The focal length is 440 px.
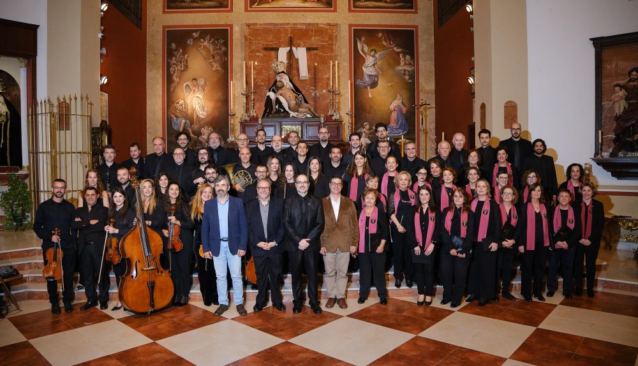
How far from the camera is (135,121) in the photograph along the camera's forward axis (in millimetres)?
12055

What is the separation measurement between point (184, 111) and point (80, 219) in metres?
8.27

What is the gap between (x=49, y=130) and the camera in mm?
8008

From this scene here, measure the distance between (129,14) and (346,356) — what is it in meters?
11.3

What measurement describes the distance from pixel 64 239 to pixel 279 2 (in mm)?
10163

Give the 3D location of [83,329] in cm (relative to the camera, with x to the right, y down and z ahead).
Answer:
(-232, 145, 434)

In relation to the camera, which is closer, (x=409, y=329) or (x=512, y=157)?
(x=409, y=329)

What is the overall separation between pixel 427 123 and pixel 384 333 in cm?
965

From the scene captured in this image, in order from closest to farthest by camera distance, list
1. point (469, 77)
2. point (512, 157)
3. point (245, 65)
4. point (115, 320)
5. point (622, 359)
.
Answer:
point (622, 359) < point (115, 320) < point (512, 157) < point (469, 77) < point (245, 65)

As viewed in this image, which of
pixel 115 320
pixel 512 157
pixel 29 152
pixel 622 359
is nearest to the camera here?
pixel 622 359

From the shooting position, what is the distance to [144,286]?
452cm

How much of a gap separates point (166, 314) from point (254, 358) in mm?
1558

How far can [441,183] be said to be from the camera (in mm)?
5465

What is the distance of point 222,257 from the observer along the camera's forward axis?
15.9 ft

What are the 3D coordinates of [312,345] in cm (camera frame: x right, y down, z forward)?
(-5, 145, 391)

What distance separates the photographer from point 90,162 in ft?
26.4

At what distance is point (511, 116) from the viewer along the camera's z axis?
8.11 meters

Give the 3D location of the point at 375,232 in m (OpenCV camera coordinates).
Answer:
(0.65, 0.57, 5.03)

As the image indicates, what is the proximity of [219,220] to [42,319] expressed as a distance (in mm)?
2137

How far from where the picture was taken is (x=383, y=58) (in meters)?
12.9

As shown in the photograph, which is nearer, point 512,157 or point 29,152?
point 512,157

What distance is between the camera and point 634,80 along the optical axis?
24.4 ft

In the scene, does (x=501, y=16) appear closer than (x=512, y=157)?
No
